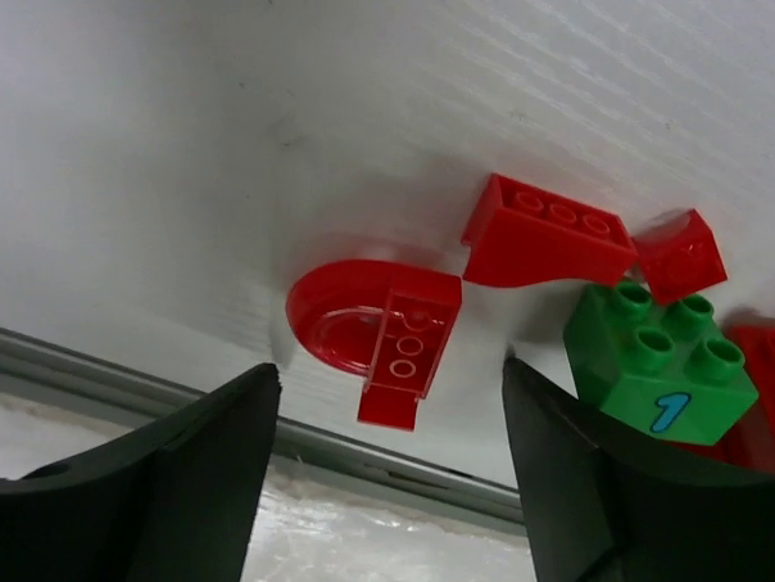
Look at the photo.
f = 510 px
How much left-right adjustment before the fingers are lined up with the green lego at (657,366)? Reply in plain English.
From here, 5.9 cm to the right.
How much left-right adjustment before the fingers are lined up with the small red lego at (680,262)? Reply in plain English.
From here, 6.8 cm to the right.
